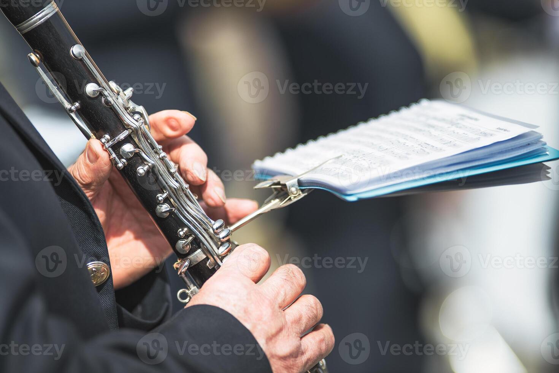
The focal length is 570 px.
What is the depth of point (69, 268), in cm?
27.9
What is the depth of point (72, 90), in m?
0.327
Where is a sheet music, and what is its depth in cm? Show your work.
Pixel: (396, 147)
Opposite edges: (257, 169), (539, 133)
Size in the image = √((539 − 257)² + (169 − 133)²) = 284 px
Real size ≈ 18.0 cm
Depth = focal length × real size ÷ size in the image = 570 × 18.0 ÷ 284 = 36.1 cm
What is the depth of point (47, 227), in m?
0.272
